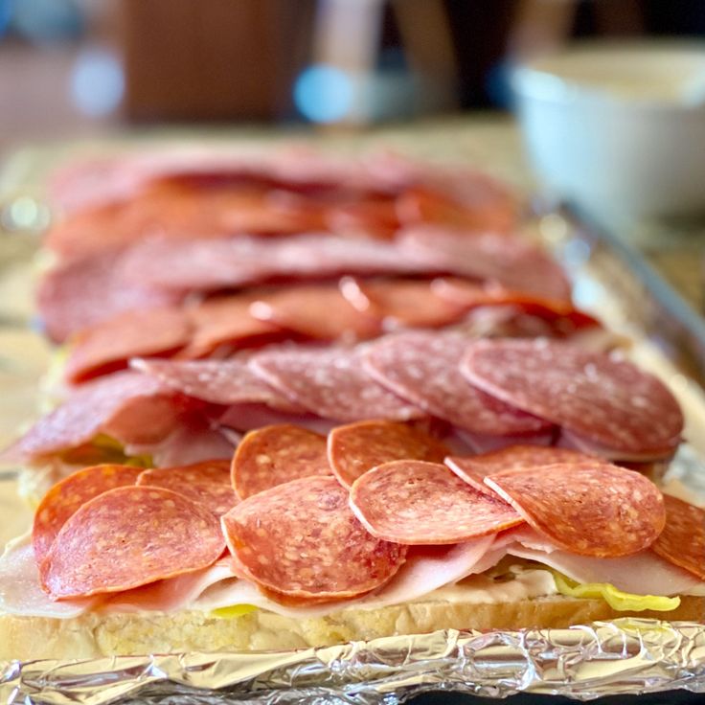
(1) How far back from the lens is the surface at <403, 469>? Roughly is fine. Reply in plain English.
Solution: About 18 inches.
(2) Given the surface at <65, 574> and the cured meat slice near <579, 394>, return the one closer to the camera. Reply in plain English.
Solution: I'd say the surface at <65, 574>.
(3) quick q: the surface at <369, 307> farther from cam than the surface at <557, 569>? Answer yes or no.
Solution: yes
